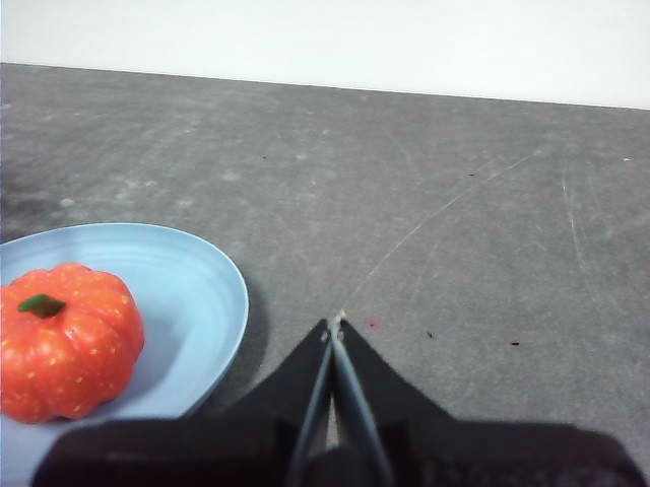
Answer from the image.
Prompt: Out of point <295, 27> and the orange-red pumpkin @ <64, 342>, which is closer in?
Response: orange-red pumpkin @ <64, 342>

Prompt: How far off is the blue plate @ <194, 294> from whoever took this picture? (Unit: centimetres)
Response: 30.5

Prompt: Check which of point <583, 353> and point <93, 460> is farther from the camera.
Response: point <583, 353>

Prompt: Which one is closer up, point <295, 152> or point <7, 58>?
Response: point <295, 152>

